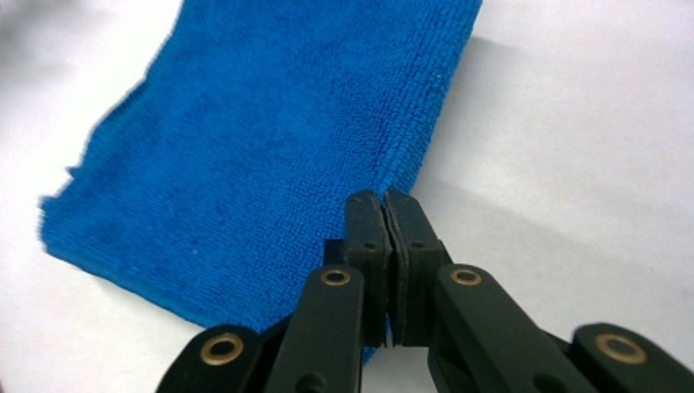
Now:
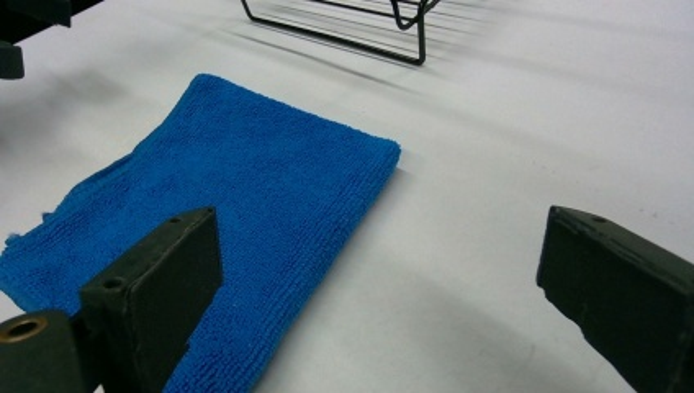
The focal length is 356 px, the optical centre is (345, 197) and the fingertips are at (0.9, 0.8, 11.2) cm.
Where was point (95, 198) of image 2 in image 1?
[123, 138]
